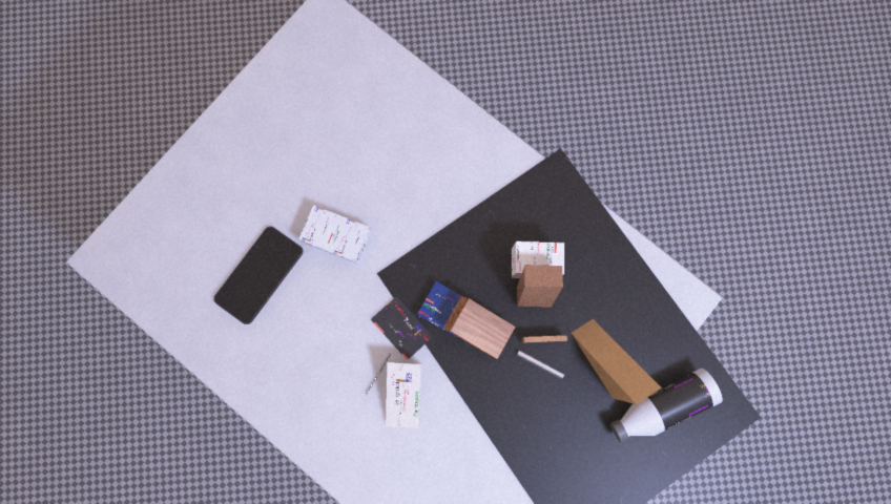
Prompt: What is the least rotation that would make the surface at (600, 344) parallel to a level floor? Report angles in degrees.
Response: around 49 degrees

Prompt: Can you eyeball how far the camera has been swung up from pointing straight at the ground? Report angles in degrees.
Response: around 9 degrees

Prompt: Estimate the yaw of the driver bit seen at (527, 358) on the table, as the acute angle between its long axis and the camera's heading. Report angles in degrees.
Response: around 62 degrees

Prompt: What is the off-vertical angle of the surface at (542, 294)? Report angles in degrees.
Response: around 11 degrees

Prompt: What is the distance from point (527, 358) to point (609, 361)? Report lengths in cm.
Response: around 13 cm

